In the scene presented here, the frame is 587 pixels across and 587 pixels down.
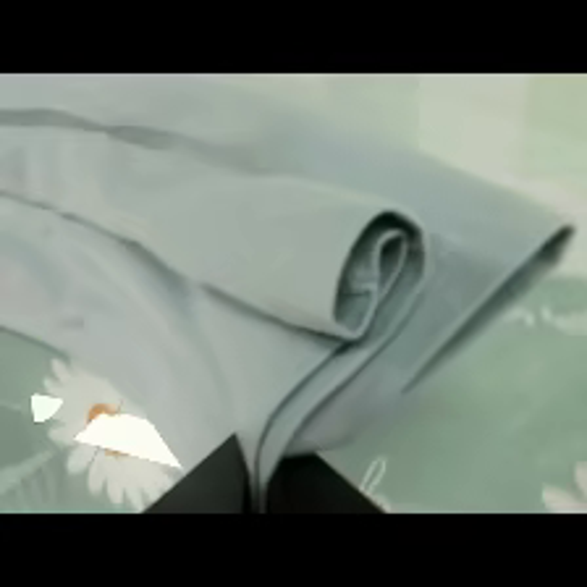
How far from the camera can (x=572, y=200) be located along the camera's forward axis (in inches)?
9.44

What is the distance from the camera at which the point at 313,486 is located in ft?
0.476

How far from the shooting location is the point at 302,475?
152 millimetres

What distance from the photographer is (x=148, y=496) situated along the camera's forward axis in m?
0.297

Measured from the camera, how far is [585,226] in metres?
0.237
